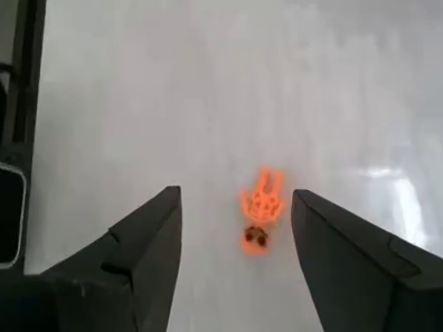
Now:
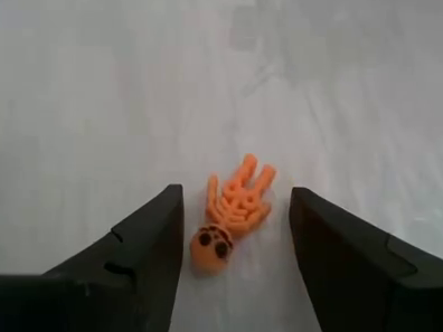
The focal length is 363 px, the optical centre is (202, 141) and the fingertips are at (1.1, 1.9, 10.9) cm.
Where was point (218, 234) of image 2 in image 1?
[258, 231]
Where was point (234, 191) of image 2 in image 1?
[258, 196]
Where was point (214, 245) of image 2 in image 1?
[256, 240]
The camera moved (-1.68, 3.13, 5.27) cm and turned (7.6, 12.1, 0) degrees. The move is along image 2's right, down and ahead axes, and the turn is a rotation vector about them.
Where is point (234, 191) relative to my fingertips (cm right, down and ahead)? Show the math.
In image 1: (258, 196)
Lens distortion: small
Corrected for the turn = (258, 196) rotated by (-7.6, -12.1, 0) degrees = (181, 246)
Shift in y = 246 - 191 = 55 px
Pixels from centre = 246 - 141 = 105 px
Depth = (focal length * move down - pixels from centre * move ahead) / shift = (363 * 3.13 - 105 * 5.27) / 55 = (1136.19 - 553.35) / 55 = 582.84 / 55 = 10.6 cm
Right of the camera = (x - centre x) * depth / focal length = (234 - 202) * 10.6 / 363 = 0.9 cm
Down from the camera = (y - centre y) * depth / focal length = (191 - 141) * 10.6 / 363 = 1.5 cm
From the fingertips = (right, down, depth) - fingertips = (0.9, 1.5, 10.6) - (1.1, 1.9, 10.9) = (-0.2, -0.4, -0.3) cm
Between the fingers? yes
